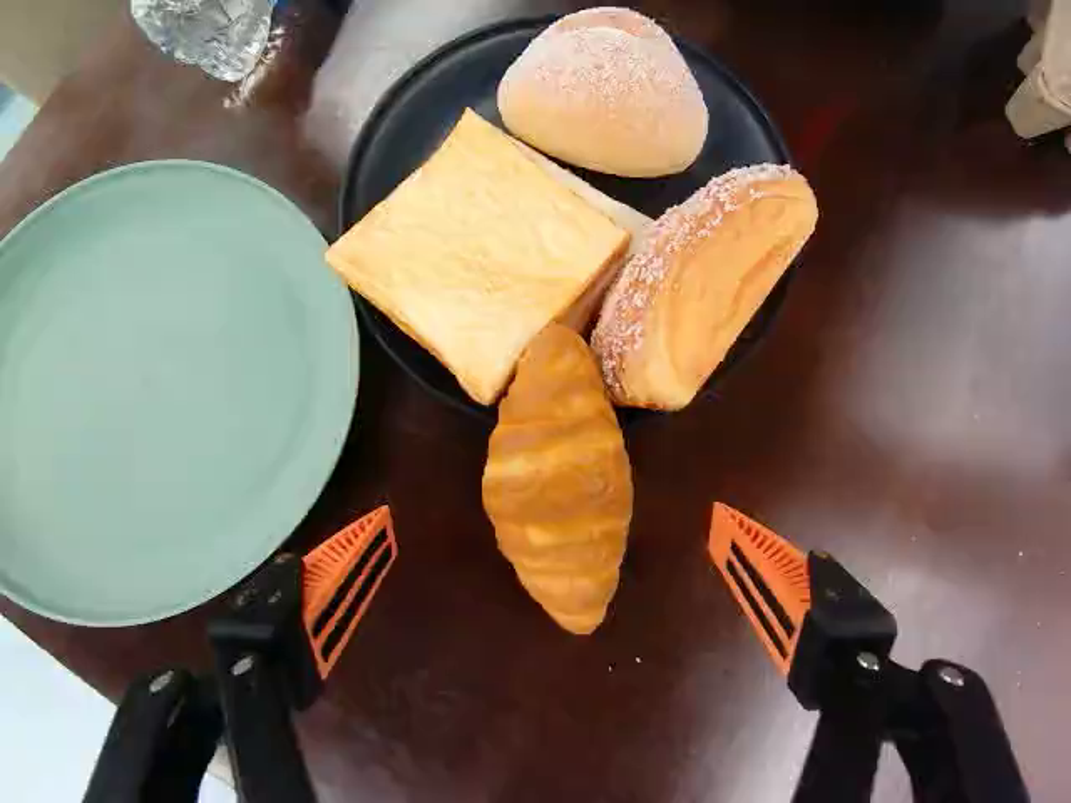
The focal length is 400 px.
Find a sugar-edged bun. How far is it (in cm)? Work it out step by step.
Location: (712, 285)
Edge pixels: (611, 398), (777, 164)
Apparent size = √((777 - 611)² + (398 - 164)²) = 287 px
Real size ≈ 13.2 cm
Depth = focal length × real size / apparent size = 400 × 13.2 / 287 = 18.4 cm
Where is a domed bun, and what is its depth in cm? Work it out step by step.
Location: (603, 92)
Edge pixels: (514, 63), (708, 118)
Apparent size = √((708 - 514)² + (118 - 63)²) = 202 px
Real size ≈ 10.6 cm
Depth = focal length × real size / apparent size = 400 × 10.6 / 202 = 21.0 cm
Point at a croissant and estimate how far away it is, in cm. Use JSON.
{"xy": [561, 492], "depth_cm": 16.3}
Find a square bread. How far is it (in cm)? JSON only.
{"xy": [471, 251], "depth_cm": 19.7}
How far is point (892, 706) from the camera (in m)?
0.098
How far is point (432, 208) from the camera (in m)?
0.200
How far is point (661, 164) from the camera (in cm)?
21.9
